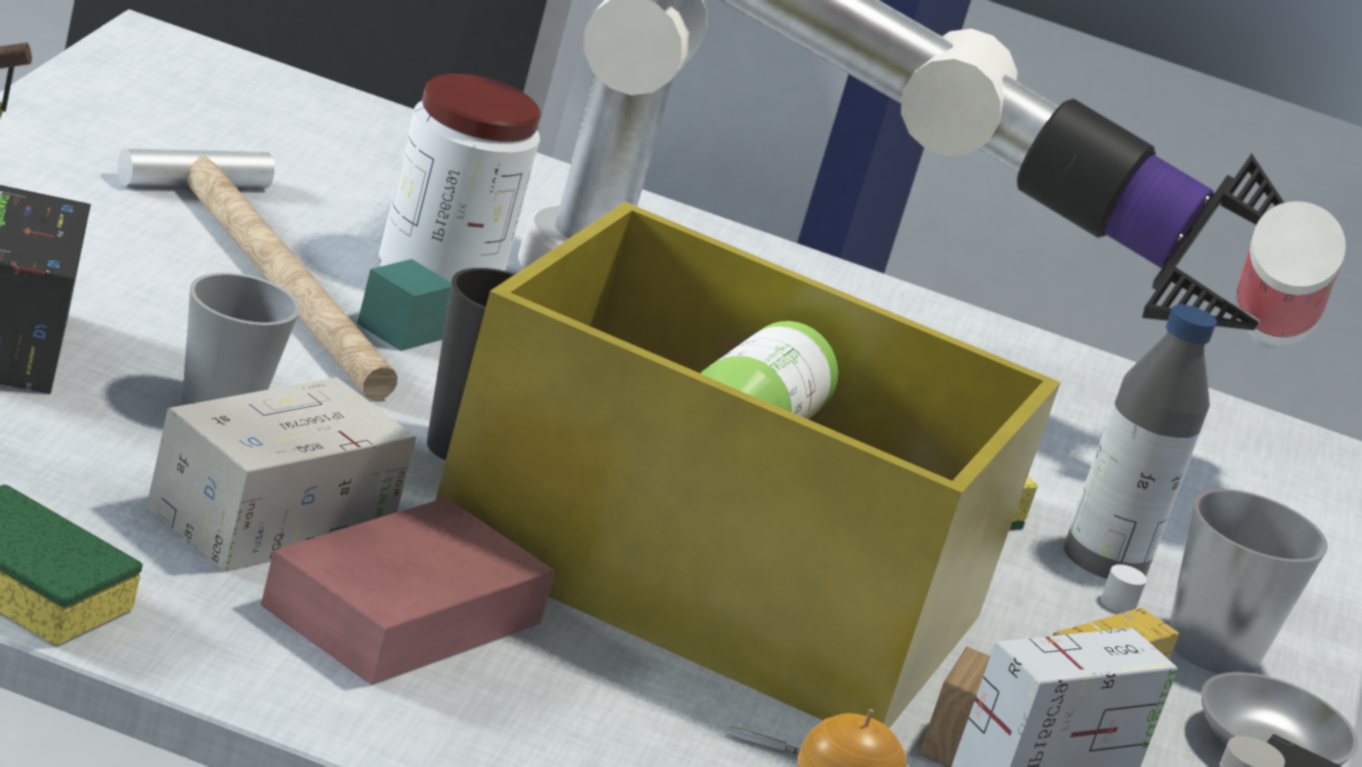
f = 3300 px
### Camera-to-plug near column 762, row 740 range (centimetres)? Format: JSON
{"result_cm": 187}

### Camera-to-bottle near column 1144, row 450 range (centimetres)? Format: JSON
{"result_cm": 214}

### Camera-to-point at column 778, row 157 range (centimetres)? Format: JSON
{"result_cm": 541}

